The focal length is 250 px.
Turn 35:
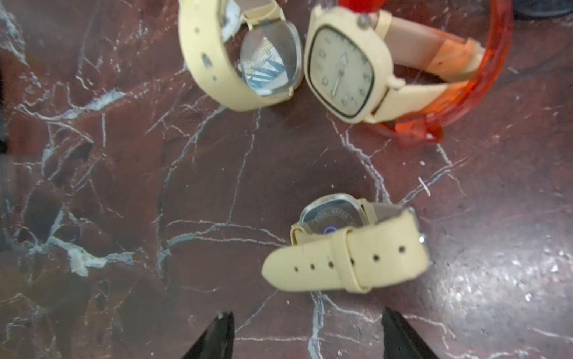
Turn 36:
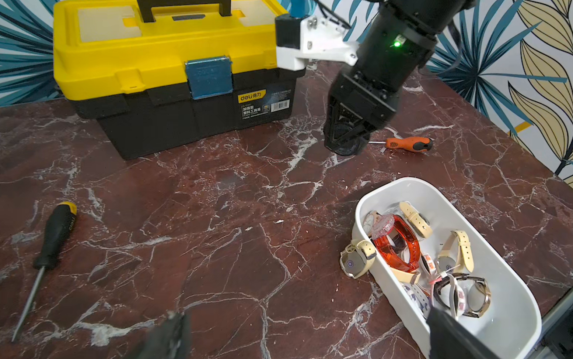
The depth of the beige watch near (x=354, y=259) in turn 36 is 0.343 m.
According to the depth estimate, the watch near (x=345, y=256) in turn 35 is 0.067 m from the camera.
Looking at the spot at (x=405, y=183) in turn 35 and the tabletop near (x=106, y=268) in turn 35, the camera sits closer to the spot at (x=405, y=183) in turn 35.
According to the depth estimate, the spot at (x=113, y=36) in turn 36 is 0.348 m from the camera.
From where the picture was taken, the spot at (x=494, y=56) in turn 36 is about 0.618 m away.
